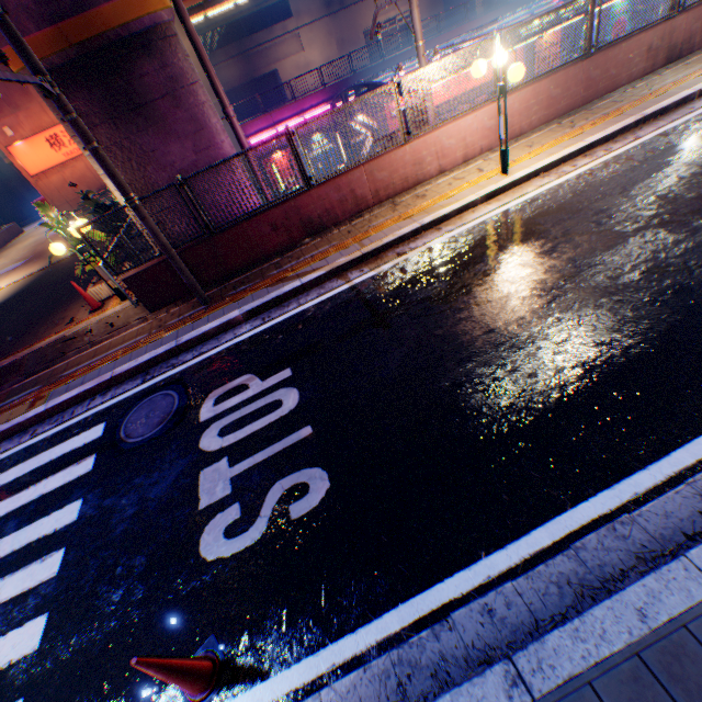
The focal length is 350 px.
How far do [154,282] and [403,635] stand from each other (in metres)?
8.15

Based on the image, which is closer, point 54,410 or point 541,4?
point 54,410

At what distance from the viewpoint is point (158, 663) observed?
2.55m

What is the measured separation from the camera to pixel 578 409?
3590 millimetres

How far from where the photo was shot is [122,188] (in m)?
6.21

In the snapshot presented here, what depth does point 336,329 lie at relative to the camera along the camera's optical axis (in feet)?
19.5

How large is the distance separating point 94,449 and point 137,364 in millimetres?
1779

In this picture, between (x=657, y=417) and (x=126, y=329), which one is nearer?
(x=657, y=417)

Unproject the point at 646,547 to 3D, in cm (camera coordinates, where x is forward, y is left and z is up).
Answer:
(263, -222, -148)

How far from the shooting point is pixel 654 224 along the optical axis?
5.28m

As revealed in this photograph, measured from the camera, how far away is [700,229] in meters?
4.88

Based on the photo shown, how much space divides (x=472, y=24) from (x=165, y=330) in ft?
113

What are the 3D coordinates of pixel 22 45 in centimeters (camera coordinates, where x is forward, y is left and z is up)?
(496, 464, 432)

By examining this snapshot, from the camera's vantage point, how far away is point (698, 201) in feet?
17.5

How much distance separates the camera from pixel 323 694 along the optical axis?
8.62 ft

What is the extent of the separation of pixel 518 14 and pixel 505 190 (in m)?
23.7

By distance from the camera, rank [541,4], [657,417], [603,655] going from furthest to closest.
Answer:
[541,4] → [657,417] → [603,655]

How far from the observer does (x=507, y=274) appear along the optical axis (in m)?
5.54

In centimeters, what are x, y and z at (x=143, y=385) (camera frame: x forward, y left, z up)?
(667, 395, -66)

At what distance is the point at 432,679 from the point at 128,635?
292 cm

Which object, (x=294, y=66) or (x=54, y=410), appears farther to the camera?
(x=294, y=66)

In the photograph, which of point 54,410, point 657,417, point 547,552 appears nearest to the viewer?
point 547,552

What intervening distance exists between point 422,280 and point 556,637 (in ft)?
16.4
